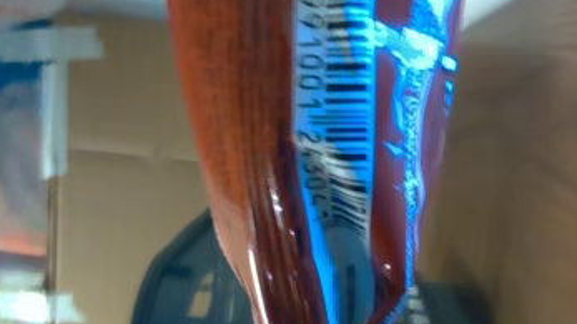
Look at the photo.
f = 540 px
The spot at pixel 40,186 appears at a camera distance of 92.8 centimetres.
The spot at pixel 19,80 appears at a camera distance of 89.3 centimetres.
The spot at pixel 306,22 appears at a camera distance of 7.2 centimetres.
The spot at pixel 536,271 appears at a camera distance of 35.3 centimetres.
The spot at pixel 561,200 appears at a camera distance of 32.7 centimetres.
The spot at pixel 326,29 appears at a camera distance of 7.3 centimetres.
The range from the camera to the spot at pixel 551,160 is 34.9 centimetres.
